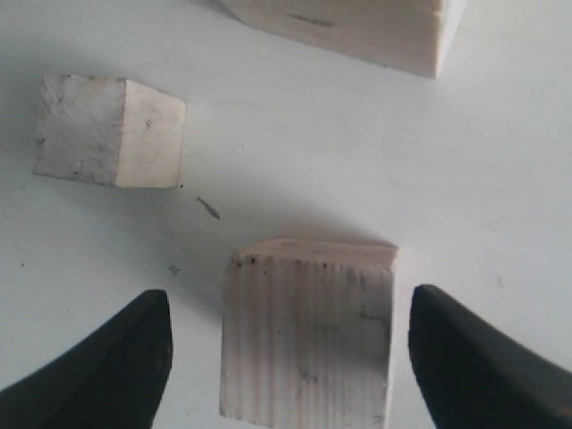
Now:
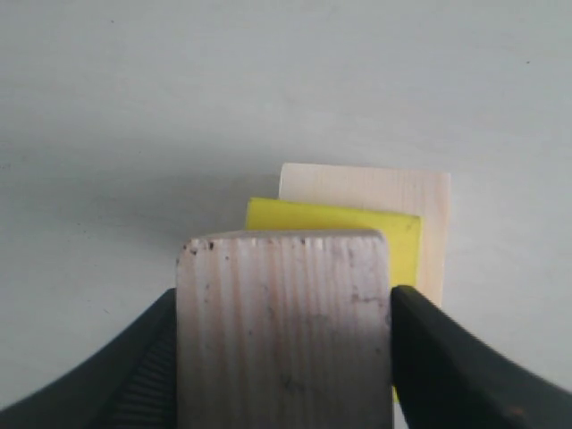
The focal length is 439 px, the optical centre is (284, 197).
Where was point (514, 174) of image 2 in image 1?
out of view
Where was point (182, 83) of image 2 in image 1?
out of view
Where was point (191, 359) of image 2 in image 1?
moved
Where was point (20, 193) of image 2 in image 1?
out of view
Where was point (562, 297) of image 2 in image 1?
out of view
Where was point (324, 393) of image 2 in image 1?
moved
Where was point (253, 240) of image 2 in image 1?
moved
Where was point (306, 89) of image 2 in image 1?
out of view
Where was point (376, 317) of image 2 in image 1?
moved
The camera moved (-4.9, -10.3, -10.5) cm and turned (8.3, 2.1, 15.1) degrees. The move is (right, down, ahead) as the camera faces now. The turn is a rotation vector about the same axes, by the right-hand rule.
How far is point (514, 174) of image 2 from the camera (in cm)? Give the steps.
In image 1: out of view, so can't triangulate
Depth by eye ≈ 26.4 cm
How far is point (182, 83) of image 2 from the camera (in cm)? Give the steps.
In image 1: out of view, so can't triangulate
Depth by eye ≈ 33.3 cm
